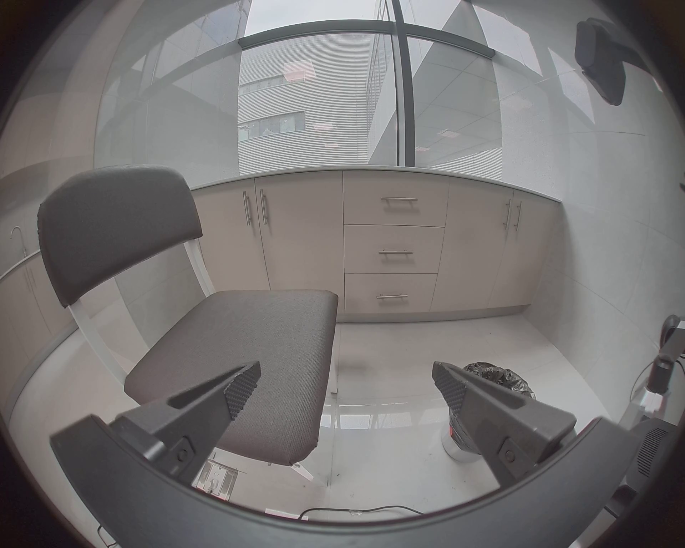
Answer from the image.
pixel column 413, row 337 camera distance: 89.9 centimeters
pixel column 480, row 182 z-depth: 64.1 centimeters
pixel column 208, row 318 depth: 35.5 centimeters
